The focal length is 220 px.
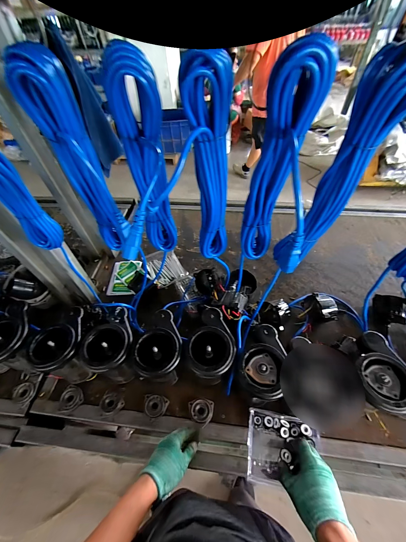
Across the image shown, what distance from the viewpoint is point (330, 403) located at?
1.540 feet

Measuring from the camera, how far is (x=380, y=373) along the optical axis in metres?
0.491

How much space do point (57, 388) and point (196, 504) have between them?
0.501 meters

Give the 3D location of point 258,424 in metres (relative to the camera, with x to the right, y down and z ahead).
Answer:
(0.142, 0.393, 0.576)

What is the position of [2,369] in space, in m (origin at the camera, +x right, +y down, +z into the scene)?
(-0.622, 0.304, 0.697)

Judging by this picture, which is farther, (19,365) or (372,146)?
(19,365)

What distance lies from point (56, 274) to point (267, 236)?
0.668 metres

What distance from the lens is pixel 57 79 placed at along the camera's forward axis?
0.869 feet

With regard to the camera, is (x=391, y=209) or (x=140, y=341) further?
(x=391, y=209)

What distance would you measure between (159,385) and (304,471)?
0.391 meters

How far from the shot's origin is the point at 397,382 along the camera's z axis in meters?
0.478

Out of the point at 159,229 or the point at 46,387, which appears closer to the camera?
the point at 159,229

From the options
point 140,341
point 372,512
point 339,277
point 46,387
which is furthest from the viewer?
point 372,512

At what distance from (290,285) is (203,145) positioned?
682 millimetres

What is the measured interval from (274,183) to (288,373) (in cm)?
39.8

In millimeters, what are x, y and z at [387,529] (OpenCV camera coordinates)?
(817, 1140, 994)

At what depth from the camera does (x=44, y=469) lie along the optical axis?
1.109 m

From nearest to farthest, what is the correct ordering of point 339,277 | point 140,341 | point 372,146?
point 372,146 → point 140,341 → point 339,277

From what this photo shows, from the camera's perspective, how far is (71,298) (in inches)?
32.56

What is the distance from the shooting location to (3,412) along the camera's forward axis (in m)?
0.636

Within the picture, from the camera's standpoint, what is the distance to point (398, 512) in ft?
3.388

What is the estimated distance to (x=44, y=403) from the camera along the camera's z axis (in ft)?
2.109

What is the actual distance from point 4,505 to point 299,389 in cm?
146.6
